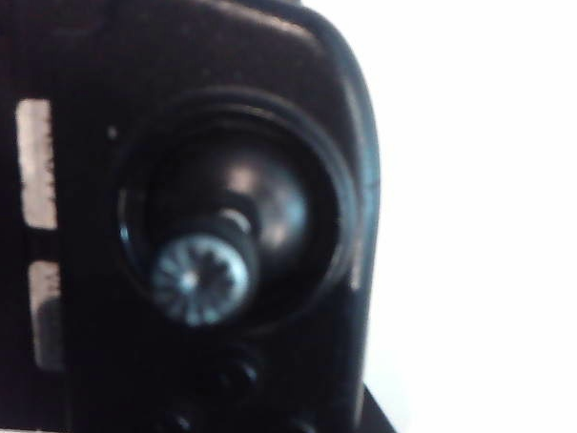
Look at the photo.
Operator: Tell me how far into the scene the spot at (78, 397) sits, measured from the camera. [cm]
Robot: The camera is 7.4 cm from the spot at (78, 397).
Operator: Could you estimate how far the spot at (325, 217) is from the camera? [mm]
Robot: 69 mm.
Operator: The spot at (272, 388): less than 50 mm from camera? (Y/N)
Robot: N
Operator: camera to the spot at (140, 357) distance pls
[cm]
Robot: Maybe 7.3 cm.
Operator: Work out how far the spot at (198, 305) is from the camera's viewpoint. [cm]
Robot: 6.6 cm, roughly.
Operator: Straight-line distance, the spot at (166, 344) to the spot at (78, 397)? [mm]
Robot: 18 mm or so.
